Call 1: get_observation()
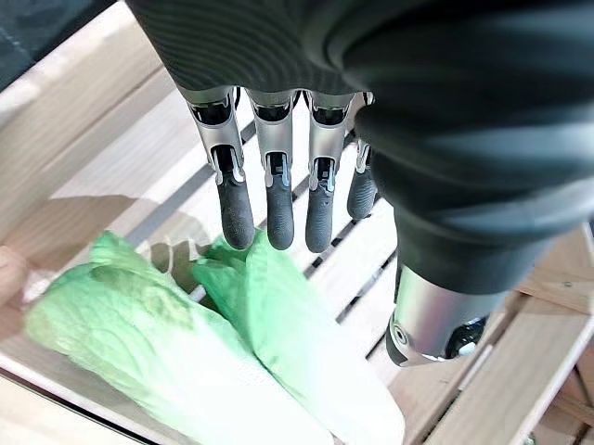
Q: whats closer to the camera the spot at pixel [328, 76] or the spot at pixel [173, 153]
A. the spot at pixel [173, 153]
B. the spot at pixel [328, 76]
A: B.
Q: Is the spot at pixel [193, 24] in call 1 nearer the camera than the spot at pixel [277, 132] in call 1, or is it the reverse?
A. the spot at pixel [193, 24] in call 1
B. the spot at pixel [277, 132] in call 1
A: A.
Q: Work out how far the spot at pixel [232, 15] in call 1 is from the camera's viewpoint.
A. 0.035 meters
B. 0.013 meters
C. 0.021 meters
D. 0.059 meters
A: D.
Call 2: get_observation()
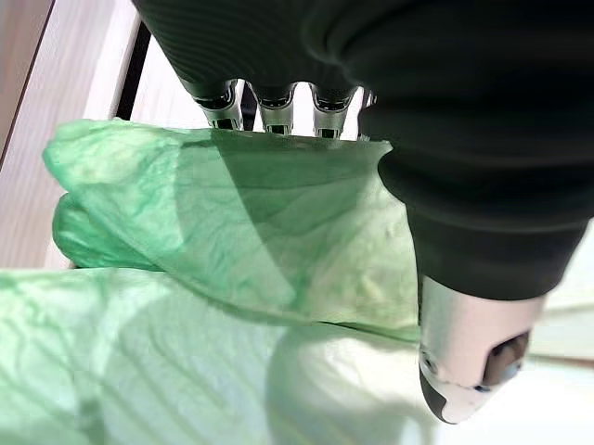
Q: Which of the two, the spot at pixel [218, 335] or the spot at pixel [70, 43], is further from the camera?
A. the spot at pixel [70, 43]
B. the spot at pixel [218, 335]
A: A.
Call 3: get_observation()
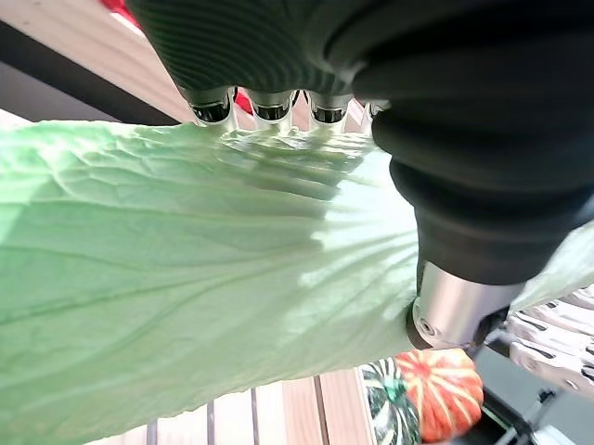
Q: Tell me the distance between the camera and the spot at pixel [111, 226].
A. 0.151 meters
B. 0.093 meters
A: B.
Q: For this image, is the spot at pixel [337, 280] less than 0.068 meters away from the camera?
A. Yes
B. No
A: B.
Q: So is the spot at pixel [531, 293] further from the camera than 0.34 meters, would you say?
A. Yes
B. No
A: B.
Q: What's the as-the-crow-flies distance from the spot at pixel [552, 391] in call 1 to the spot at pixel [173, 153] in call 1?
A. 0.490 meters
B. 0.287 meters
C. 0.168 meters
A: A.
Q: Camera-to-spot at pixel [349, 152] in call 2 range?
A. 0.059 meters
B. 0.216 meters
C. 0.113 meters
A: C.
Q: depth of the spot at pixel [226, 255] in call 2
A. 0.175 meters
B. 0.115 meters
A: B.
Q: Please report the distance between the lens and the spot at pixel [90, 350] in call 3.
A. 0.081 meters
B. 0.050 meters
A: A.
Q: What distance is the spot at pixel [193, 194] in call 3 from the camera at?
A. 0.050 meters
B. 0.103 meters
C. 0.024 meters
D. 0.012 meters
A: B.
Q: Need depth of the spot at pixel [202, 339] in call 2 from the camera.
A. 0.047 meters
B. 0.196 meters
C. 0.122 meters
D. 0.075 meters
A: C.
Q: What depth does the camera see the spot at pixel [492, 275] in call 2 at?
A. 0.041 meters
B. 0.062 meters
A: B.
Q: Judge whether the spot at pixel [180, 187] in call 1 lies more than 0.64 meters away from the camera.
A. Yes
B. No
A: B.
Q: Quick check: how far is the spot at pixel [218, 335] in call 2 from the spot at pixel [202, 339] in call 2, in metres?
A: 0.007 meters.
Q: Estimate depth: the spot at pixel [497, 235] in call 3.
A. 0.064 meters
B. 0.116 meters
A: A.
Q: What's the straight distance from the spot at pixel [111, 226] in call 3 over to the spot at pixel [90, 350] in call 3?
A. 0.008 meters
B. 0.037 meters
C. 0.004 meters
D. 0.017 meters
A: B.
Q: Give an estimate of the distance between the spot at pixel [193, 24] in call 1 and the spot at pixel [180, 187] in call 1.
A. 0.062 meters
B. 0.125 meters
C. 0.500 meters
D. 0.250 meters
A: D.
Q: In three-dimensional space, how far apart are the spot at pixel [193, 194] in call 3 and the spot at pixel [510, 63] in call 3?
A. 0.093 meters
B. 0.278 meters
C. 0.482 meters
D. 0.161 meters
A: A.
